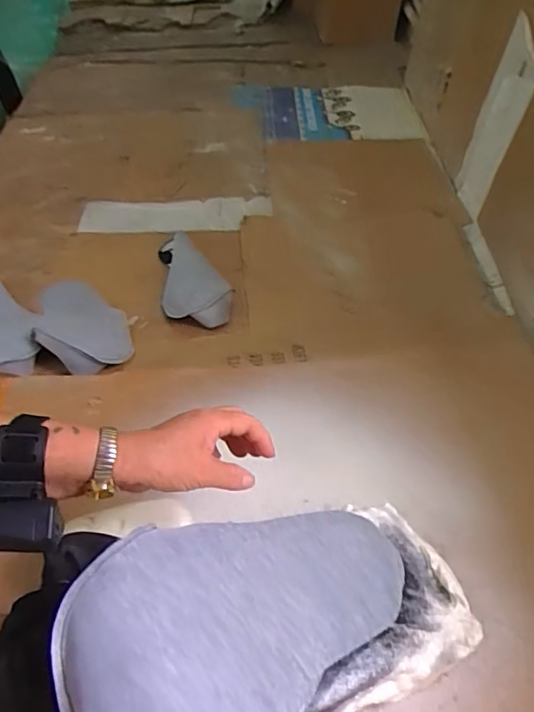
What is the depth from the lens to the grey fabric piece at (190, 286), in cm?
99.8
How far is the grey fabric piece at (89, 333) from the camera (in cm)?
90.3
